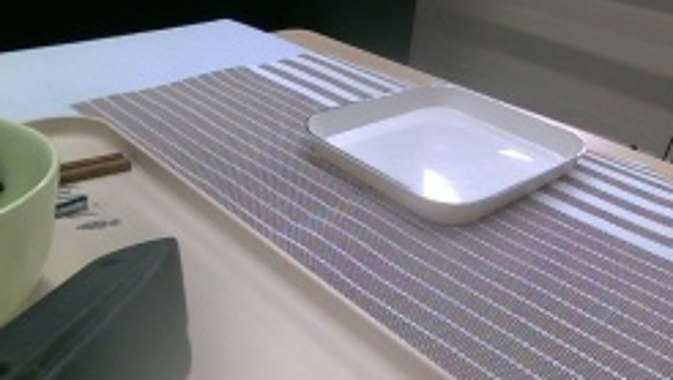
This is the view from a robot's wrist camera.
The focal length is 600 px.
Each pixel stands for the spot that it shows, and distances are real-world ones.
distance from the point at (x=433, y=222) to the point at (x=638, y=91)? Around 1.3 m.
Work out how far the point at (x=378, y=45) is from the camera's viewpoint. The camera is 1.4 m from the point at (x=378, y=45).
distance from camera to the point at (x=638, y=91)? Roughly 1.4 m.
Less than 0.6 m between the lens and the point at (x=644, y=307)? Write 1 for yes and 0 for no. 1
